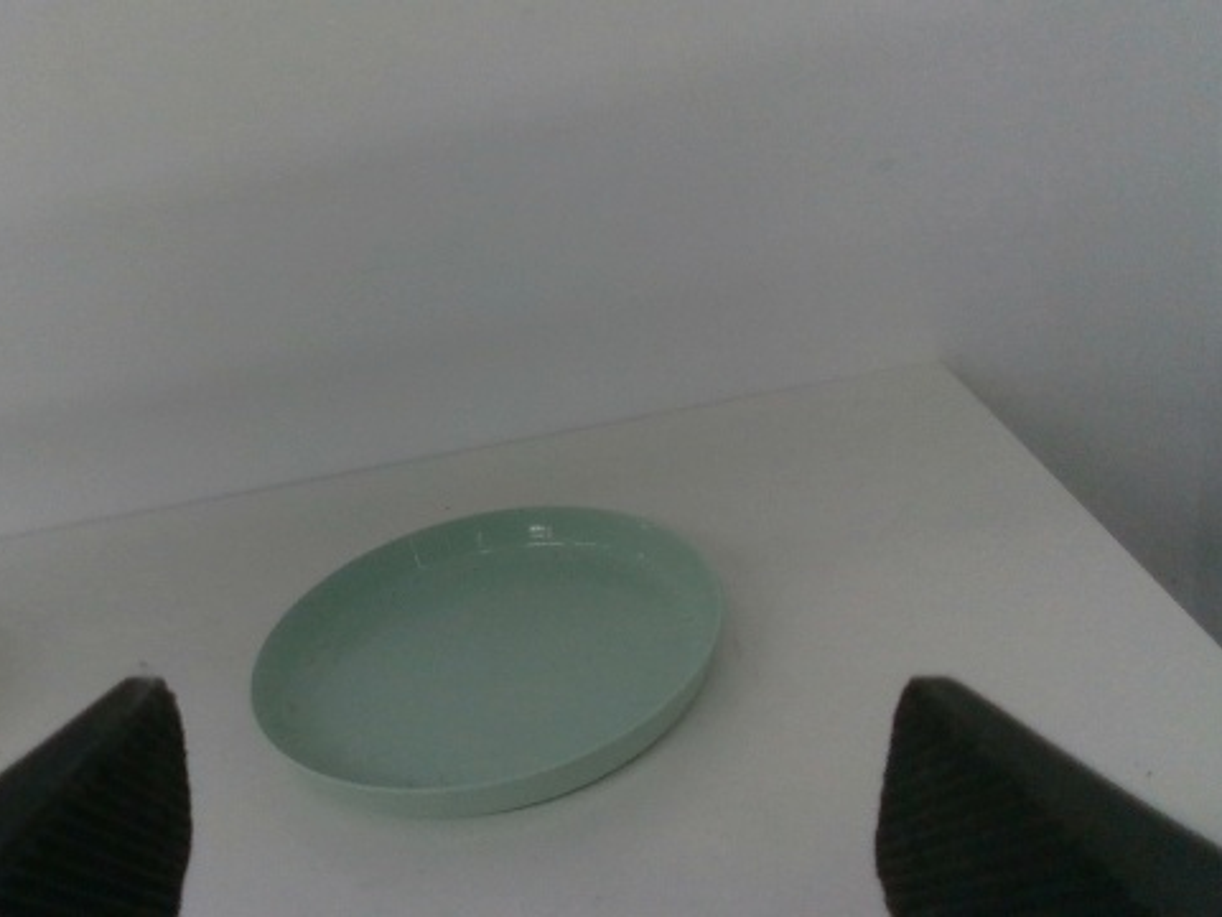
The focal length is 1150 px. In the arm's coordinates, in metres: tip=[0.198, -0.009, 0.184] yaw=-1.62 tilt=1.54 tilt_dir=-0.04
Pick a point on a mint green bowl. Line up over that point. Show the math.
Mint green bowl: pixel (492, 655)
Going straight down, the gripper lands: below the image
Gap right in the image ≈ -0.036 m
Gap up in the image ≈ 0.296 m
Image right, in the arm's axes = (cos(yaw), sin(yaw)) = (cos(-1.62), sin(-1.62)) = (-0.049, -0.999)
Image up, in the arm's axes = (-sin(yaw), cos(yaw)) = (0.999, -0.049)
Move = gap right × image right + gap up × image up = -0.036 × (-0.049, -0.999) + 0.296 × (0.999, -0.049) = (0.297, 0.021) m
Target = tip + move = (0.198, -0.009) + (0.297, 0.021) = (0.495, 0.012) m
Distance to move = √(0.297² + 0.021²) = 0.298 m
Lined up before the move (within 0.02 m)? 0.298 ≥ 0.02, so no
